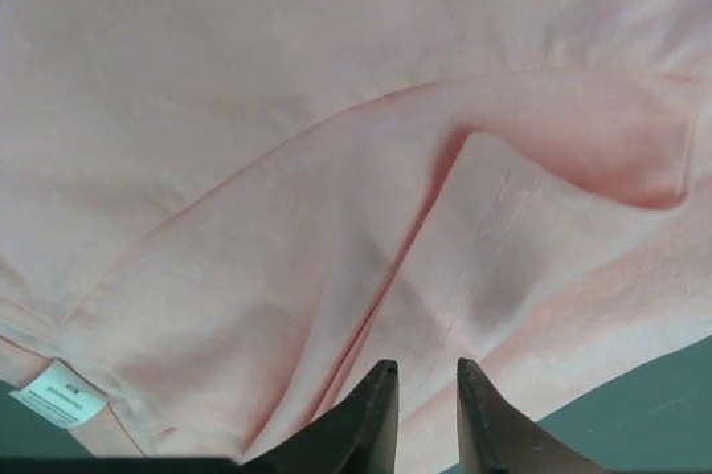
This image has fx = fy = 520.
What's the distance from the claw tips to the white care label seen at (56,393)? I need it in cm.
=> About 15.2 centimetres
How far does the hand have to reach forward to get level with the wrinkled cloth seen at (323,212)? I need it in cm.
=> About 4.0 centimetres
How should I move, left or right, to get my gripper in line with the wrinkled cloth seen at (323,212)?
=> Left
